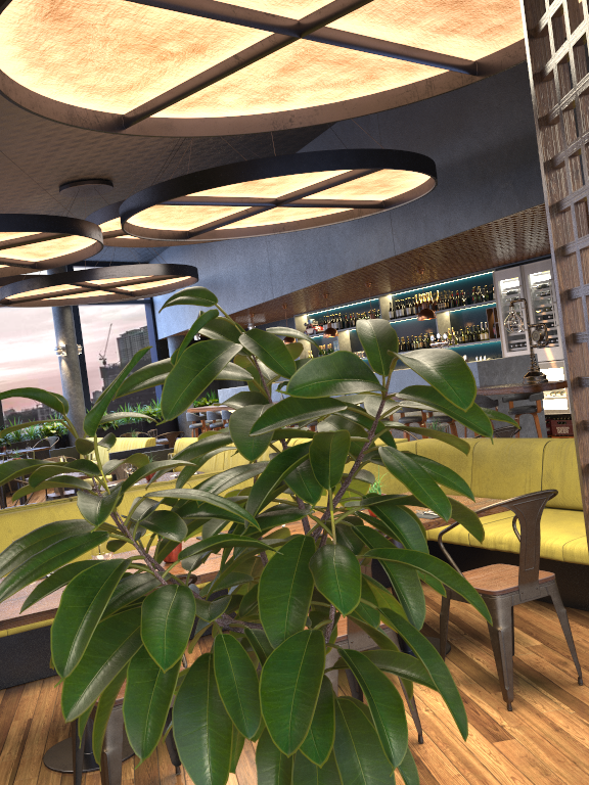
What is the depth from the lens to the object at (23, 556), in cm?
414.3
